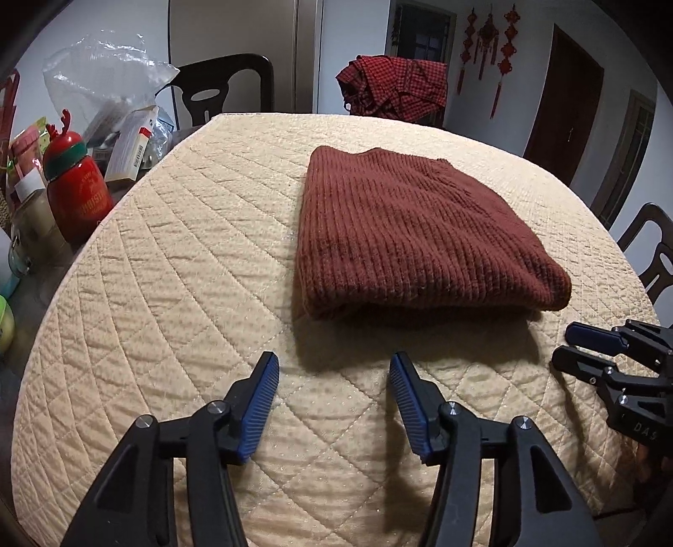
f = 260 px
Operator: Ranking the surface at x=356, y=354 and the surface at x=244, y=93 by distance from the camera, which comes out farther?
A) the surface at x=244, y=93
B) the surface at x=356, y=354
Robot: A
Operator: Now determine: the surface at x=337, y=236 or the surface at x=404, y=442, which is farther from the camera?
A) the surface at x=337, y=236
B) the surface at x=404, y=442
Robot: A
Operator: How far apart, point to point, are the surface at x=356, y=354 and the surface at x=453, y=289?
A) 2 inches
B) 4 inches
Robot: A
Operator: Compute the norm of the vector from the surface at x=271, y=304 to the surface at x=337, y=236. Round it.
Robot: 2 inches
